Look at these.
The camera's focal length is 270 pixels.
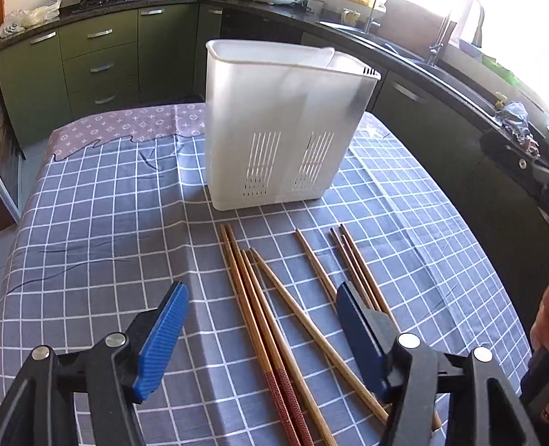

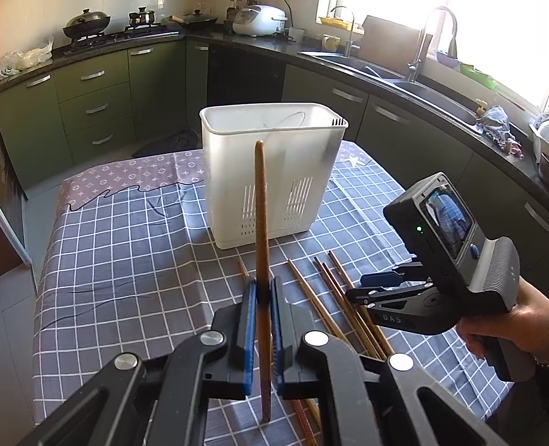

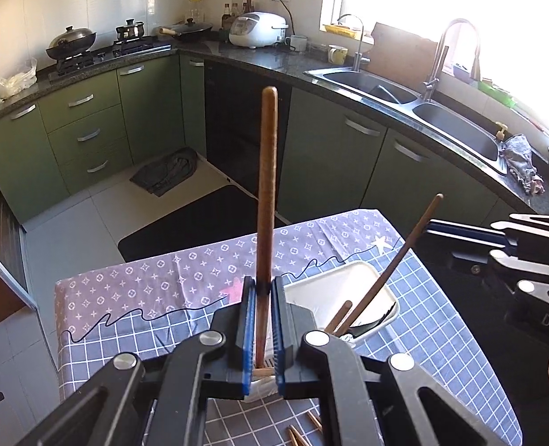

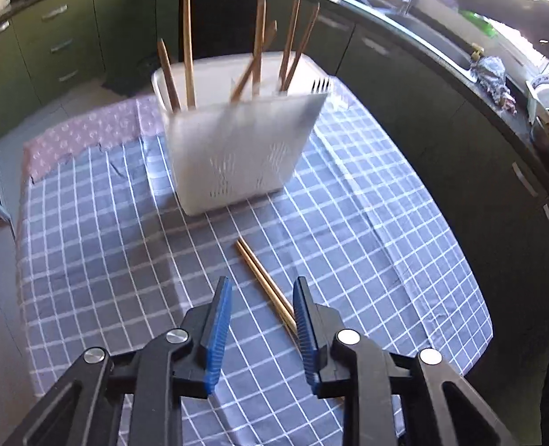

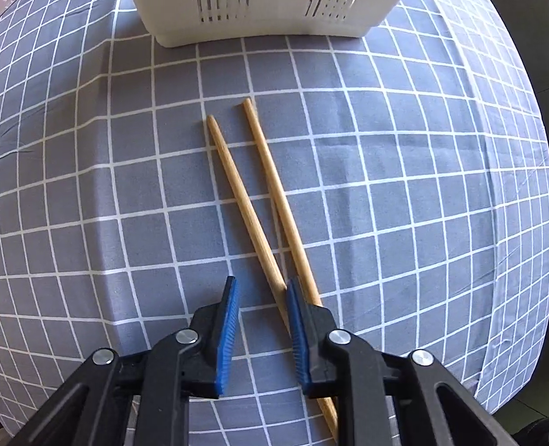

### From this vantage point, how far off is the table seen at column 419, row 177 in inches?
around 5.7 inches

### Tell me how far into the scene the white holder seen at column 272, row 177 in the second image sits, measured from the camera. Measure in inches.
around 10.6 inches

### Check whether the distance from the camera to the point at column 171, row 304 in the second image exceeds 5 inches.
yes

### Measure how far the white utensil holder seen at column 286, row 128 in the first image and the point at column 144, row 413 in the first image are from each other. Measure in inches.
around 9.8 inches

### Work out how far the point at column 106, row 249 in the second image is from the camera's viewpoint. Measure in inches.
around 11.7 inches

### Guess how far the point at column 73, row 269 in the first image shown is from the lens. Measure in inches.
around 7.8 inches

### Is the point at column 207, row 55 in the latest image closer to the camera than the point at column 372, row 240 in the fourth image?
yes

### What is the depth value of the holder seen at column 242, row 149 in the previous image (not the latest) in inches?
around 9.1 inches

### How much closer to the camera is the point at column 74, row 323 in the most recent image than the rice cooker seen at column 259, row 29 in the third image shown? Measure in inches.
41.8 inches

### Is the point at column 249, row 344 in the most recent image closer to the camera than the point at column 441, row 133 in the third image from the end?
yes

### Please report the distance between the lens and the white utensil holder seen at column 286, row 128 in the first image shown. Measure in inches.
around 8.4 inches

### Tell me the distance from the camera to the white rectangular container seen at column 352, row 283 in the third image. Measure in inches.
around 9.0 inches

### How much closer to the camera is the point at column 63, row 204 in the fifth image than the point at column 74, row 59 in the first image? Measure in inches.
34.3 inches

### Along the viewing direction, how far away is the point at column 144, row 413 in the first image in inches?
around 5.7 inches

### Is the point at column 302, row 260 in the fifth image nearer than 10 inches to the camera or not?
yes

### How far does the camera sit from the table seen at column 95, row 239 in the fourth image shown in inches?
around 10.4 inches

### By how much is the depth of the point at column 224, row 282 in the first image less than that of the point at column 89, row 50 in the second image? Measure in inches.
31.9 inches

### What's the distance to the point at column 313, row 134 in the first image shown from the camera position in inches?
around 9.0 inches

